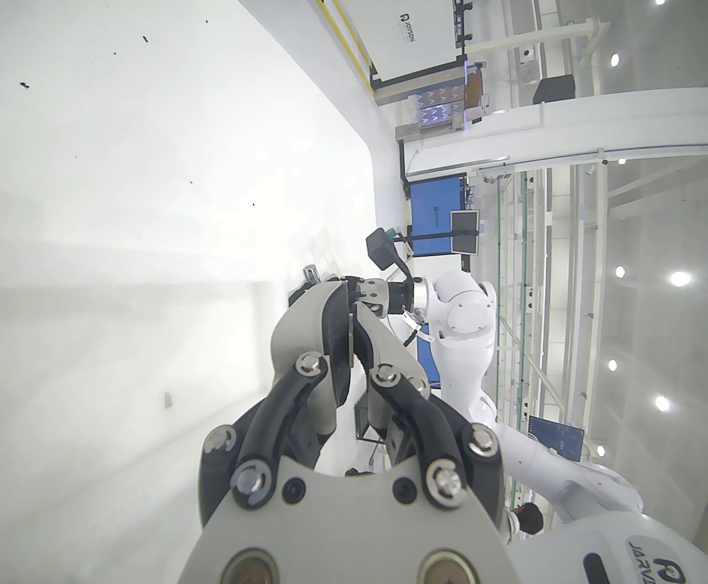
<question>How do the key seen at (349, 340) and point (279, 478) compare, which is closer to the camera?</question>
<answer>Point (279, 478) is nearer.</answer>
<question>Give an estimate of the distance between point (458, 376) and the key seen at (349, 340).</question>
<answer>The distance is about 42 centimetres.</answer>
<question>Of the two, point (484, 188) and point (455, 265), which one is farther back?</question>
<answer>Point (484, 188) is further.</answer>
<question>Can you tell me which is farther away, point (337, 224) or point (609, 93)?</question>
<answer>The more distant is point (609, 93).</answer>
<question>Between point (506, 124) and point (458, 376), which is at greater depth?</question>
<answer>Point (506, 124) is deeper.</answer>
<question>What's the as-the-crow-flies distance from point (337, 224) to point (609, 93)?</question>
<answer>They're about 567 centimetres apart.</answer>
